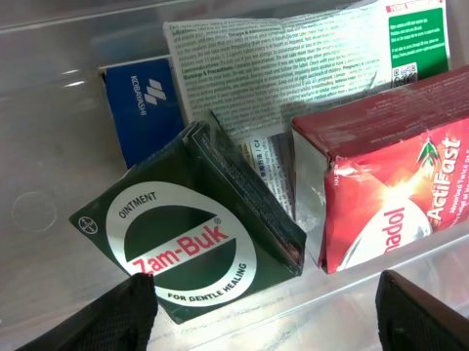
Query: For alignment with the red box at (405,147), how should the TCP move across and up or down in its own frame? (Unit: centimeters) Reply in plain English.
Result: The gripper should go 5.1 centimetres right and 3.4 centimetres up.
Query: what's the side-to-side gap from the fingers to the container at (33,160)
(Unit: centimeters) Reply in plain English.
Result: My estimate is 11.2 centimetres left.
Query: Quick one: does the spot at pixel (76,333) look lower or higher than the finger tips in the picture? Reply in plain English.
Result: The spot at pixel (76,333) is lower in the picture.
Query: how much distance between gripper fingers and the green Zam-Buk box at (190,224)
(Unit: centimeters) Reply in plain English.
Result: My estimate: 2.9 centimetres.
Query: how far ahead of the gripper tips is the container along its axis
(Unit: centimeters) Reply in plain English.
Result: The container is 7.5 centimetres ahead.
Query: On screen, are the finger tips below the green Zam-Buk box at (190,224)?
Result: Yes.
